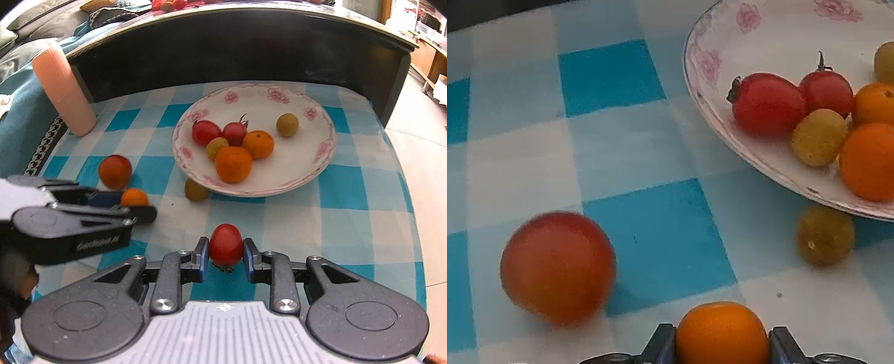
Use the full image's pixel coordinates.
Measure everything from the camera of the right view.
Compute the depth of the large red-orange tomato seen at (557, 267) in camera coordinates. A rough figure will do.

154 millimeters

How far is the spot at pixel (674, 335) from me, looking through this camera? A rough figure will do.

138 millimeters

Could you work out the distance between the small yellow-green fruit seen at (824, 235) and the spot at pixel (674, 335)? A rough figure will do.

80 millimeters

